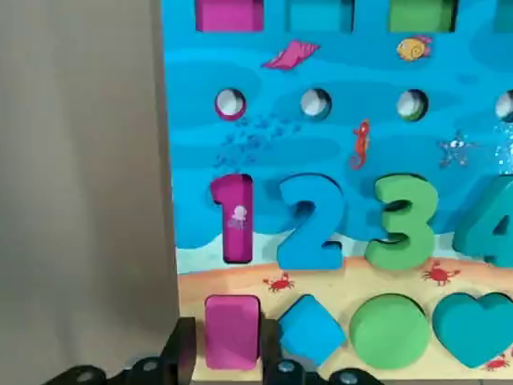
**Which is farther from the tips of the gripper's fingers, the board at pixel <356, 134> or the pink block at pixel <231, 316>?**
the board

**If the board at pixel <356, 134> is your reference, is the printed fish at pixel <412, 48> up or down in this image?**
up

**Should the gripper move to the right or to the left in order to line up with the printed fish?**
right

